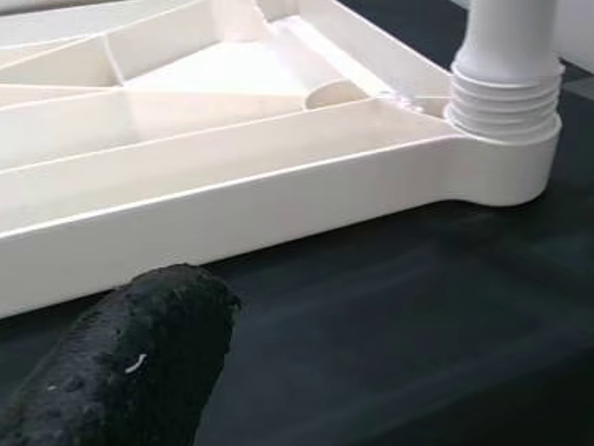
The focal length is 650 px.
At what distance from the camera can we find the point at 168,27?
0.449m

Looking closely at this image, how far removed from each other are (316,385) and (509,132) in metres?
0.134

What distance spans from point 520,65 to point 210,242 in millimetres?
141

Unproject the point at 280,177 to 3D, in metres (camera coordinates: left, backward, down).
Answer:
(0.006, -0.249, -0.017)

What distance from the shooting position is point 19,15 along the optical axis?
0.446 m

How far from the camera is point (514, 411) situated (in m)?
0.213

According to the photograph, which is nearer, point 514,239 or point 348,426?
point 348,426

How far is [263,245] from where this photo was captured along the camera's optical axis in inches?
10.17

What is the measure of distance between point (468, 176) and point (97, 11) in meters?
0.299

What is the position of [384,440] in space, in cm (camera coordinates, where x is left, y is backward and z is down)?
(-2.8, -20.1, 6.8)

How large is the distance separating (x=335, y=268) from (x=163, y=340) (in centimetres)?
18.5

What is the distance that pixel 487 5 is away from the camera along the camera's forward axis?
0.248 m

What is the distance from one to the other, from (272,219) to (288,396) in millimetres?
74

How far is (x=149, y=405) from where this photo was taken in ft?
0.239

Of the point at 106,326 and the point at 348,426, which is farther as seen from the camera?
the point at 348,426

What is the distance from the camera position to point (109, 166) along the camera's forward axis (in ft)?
0.883

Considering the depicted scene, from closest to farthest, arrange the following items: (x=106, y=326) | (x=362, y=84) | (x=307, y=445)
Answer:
(x=106, y=326) < (x=307, y=445) < (x=362, y=84)

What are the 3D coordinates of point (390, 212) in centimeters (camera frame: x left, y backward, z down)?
(-4.0, -27.4, -0.4)

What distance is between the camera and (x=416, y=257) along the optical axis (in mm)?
265

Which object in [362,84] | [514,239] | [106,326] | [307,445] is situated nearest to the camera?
[106,326]

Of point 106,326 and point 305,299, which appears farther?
point 305,299

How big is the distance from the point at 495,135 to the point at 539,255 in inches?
2.12

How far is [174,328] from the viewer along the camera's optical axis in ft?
0.266
